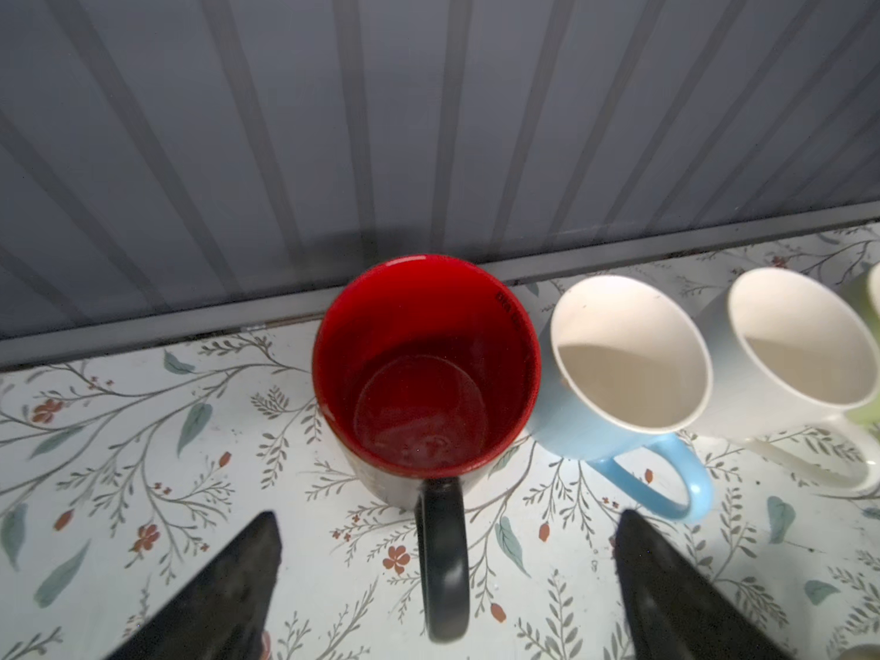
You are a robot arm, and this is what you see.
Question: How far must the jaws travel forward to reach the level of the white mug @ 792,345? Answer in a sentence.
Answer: Along the gripper's pointing direction, the white mug @ 792,345 lies ahead of the fingertips by 0.149m.

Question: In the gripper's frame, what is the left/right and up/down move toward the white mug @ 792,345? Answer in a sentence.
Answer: In the gripper's own frame, pointing the fingers straight at the white mug @ 792,345 calls for a shift of 0.219m to the right and 0.044m down.

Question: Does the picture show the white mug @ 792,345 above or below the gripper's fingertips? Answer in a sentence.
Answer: The white mug @ 792,345 appears above the gripper's fingertips in the picture.

